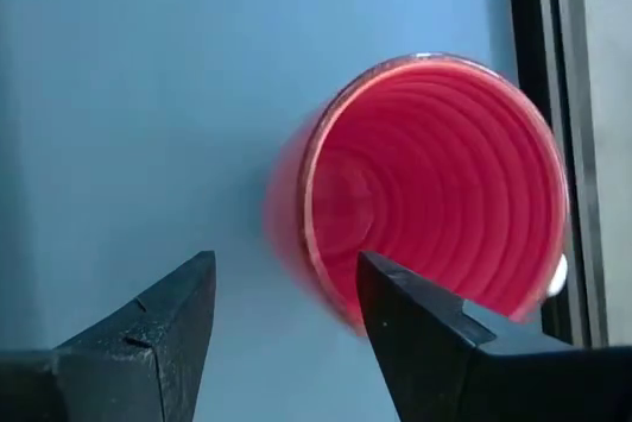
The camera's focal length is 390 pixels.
Does the red mug lie left or right of the jaws? Answer in a sentence.

For the red mug, it's right.

How far is the red mug displaced vertically from the end effector's aim, in the end effector frame, in cm? Answer in a sentence.

You need 1.0 centimetres up.

What's the remaining forward stroke to the red mug, in cm? Tell me briefly.

Roughly 6.5 centimetres ahead of the tips.

